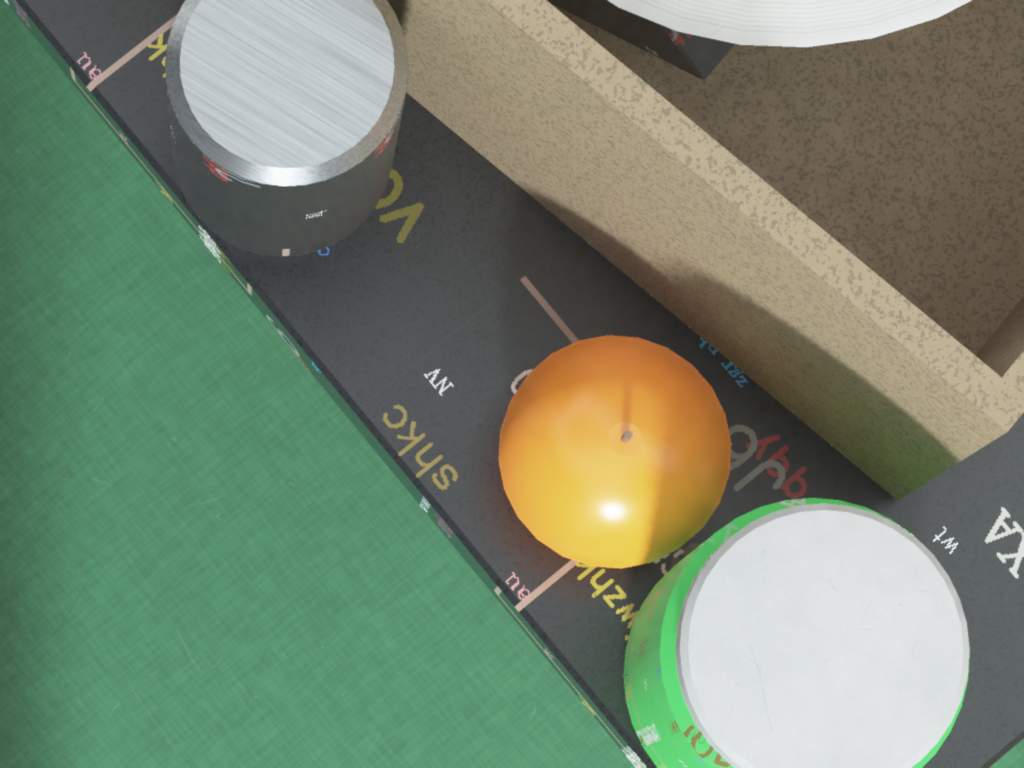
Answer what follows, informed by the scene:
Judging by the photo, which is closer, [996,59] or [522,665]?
[996,59]

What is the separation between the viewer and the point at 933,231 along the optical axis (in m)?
1.177

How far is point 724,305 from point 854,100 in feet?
0.341

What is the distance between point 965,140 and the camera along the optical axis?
3.877 feet

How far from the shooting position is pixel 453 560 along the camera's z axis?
1953 millimetres

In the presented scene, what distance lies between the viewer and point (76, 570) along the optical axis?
6.364 feet

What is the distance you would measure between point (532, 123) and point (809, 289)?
11.0cm

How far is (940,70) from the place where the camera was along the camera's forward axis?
3.885 ft

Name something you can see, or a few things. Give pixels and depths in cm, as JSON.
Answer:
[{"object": "can", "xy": [285, 116], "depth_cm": 104.7}]

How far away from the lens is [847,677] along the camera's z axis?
1031 millimetres

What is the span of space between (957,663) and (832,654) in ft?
0.110

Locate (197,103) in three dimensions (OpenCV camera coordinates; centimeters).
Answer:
(-8.5, -7.6, 104.6)

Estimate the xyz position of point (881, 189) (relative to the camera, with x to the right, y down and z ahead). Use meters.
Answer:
(0.112, -0.059, 1.178)

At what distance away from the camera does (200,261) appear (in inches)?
77.36

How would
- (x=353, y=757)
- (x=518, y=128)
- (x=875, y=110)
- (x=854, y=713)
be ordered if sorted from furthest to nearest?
1. (x=353, y=757)
2. (x=875, y=110)
3. (x=518, y=128)
4. (x=854, y=713)

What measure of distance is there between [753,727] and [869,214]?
0.691 ft

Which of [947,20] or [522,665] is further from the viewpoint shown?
[522,665]

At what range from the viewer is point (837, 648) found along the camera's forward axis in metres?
1.032
